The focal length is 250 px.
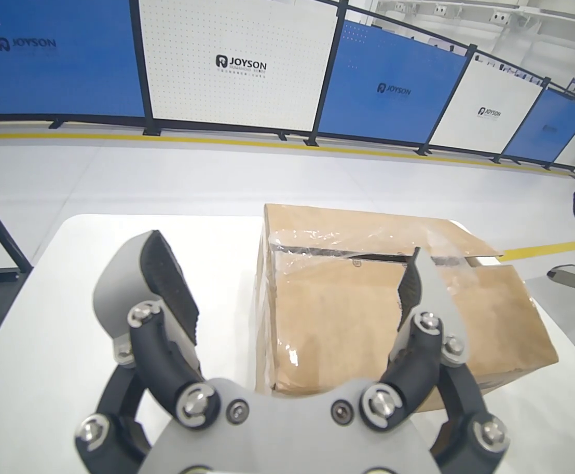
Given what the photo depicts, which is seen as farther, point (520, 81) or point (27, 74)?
point (520, 81)

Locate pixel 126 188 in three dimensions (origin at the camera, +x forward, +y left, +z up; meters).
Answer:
(1.557, 1.023, 0.309)

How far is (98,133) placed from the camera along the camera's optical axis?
6.496 ft

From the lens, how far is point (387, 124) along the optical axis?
2648mm

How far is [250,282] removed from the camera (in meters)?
0.448

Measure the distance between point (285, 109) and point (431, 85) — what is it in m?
1.539

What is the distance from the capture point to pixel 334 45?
202.7cm

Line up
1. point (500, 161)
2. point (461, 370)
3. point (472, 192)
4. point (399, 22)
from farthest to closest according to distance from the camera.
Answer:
point (500, 161) > point (472, 192) > point (399, 22) > point (461, 370)

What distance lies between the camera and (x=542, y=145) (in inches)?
131.27

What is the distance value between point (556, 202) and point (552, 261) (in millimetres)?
1633

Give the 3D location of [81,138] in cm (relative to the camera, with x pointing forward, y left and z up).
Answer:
(189.9, 163.3, 78.1)

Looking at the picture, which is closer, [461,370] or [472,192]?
[461,370]

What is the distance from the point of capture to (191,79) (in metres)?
1.959

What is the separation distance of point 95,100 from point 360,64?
2.233 meters

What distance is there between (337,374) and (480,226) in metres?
2.368

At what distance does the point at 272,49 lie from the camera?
1.955 m

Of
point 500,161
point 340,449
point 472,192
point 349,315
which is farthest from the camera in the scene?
point 500,161

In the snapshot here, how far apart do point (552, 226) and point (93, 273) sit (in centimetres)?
346.6

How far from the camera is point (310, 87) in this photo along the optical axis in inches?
87.58

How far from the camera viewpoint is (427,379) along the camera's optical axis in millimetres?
66

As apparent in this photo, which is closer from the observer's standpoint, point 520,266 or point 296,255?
point 296,255

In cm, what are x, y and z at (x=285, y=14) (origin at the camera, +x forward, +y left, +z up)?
(182.0, 2.2, 169.6)

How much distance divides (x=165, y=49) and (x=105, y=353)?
7.307 ft
